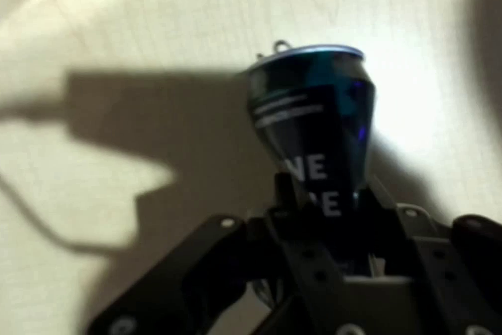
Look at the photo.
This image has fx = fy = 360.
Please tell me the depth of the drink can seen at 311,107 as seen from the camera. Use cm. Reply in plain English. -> The z-distance from the camera to the drink can seen at 311,107 is 12.9cm.
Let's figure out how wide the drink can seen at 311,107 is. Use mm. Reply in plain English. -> The drink can seen at 311,107 measures 44mm across.
